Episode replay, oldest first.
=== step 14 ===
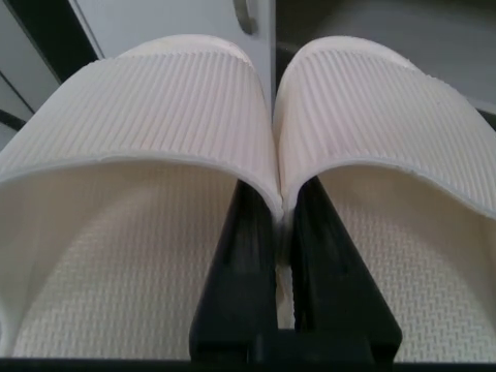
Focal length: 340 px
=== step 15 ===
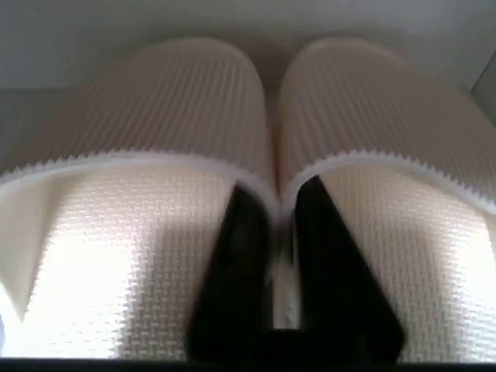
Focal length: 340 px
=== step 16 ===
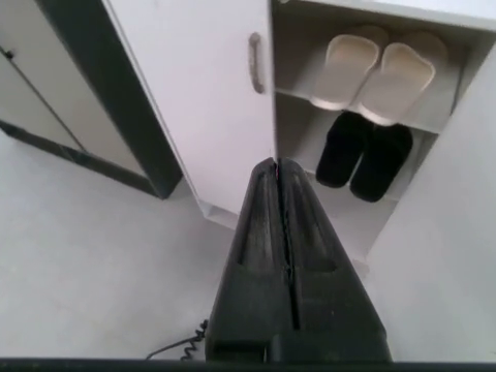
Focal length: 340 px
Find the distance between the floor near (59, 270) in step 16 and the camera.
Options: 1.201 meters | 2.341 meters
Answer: 1.201 meters
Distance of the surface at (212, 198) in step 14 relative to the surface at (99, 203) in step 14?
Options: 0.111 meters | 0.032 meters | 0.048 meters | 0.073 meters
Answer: 0.048 meters
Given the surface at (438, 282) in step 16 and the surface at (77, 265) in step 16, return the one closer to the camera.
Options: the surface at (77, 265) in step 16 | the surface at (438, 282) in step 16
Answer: the surface at (438, 282) in step 16
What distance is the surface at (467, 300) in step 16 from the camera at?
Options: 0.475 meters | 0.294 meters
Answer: 0.475 meters
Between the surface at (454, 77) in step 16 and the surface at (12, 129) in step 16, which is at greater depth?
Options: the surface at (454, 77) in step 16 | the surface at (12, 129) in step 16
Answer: the surface at (12, 129) in step 16
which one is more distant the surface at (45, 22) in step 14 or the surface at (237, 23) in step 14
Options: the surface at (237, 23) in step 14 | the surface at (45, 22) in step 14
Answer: the surface at (45, 22) in step 14
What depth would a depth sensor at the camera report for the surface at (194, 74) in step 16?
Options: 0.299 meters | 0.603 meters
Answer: 0.603 meters
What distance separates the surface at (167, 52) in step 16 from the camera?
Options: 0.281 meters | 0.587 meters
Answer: 0.587 meters
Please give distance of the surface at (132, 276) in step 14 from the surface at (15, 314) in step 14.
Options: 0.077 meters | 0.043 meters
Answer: 0.043 meters
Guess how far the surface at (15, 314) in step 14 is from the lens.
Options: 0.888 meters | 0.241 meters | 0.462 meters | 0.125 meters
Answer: 0.125 meters
